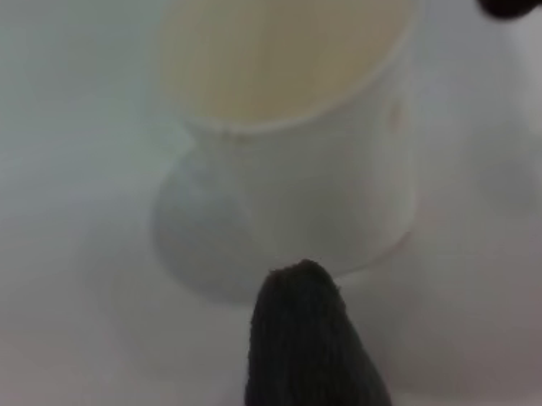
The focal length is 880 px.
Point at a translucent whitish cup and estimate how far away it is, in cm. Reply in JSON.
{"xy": [286, 46], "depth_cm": 26.9}
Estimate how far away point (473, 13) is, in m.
0.32
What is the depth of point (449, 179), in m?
0.28
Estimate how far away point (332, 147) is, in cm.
21.9
